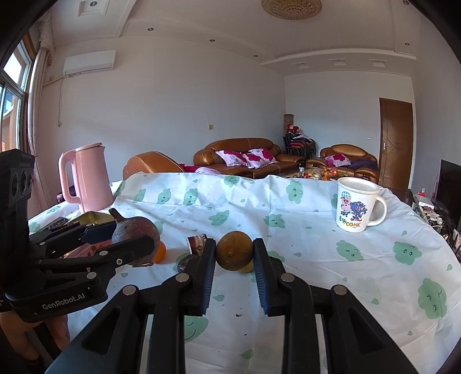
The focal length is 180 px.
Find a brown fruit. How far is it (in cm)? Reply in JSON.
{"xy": [234, 248], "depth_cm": 10.7}
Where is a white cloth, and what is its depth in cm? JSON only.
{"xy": [213, 216], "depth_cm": 41.0}
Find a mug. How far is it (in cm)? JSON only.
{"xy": [357, 195], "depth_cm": 27.1}
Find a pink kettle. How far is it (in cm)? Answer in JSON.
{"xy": [93, 192], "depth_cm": 43.5}
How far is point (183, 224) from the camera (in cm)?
36.9
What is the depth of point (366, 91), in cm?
258.2
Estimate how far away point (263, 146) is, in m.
3.532
